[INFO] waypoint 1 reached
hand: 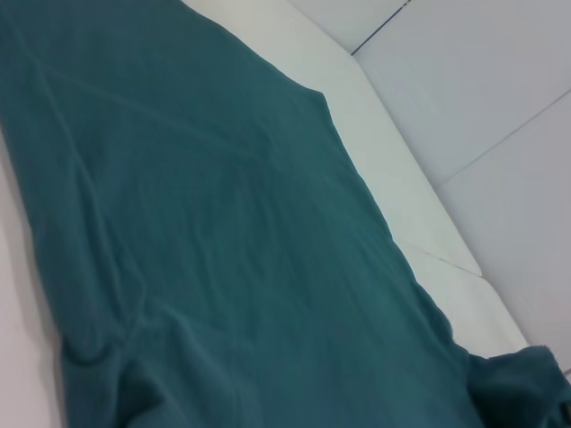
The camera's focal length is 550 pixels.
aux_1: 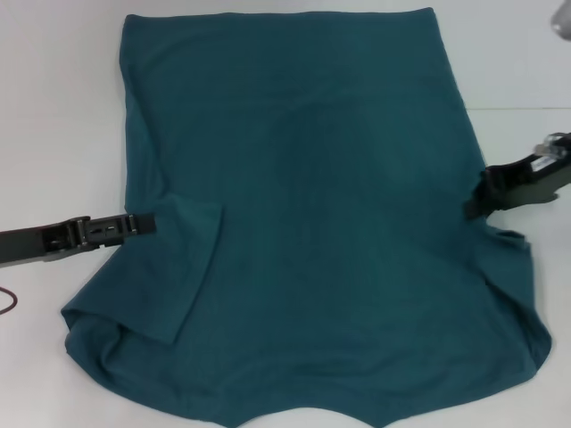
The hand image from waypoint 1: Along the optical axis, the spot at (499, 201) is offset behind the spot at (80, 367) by 714 mm.
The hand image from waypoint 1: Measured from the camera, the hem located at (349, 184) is 667 mm away.
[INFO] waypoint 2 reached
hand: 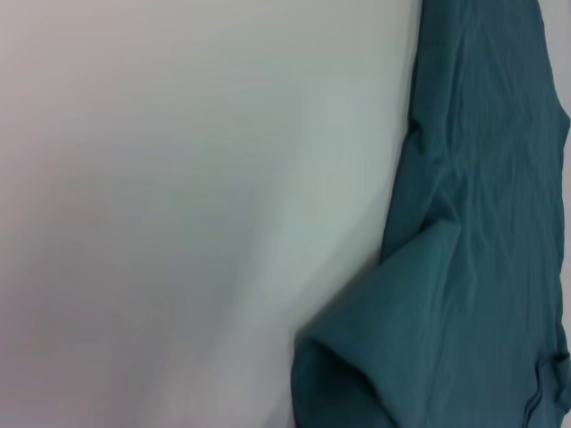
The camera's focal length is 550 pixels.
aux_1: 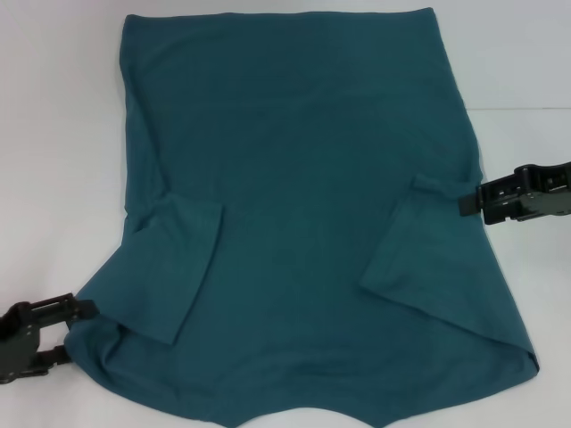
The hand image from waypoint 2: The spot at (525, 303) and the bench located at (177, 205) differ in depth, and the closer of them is the bench located at (177, 205).
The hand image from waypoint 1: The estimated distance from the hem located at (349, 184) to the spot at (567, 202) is 431 mm.
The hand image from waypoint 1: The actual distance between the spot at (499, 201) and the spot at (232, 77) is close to 569 mm.
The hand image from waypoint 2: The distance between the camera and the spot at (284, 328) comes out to 187 mm.
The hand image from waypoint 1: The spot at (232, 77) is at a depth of 594 mm.
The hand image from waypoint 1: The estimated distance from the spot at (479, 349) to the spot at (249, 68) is 437 mm.
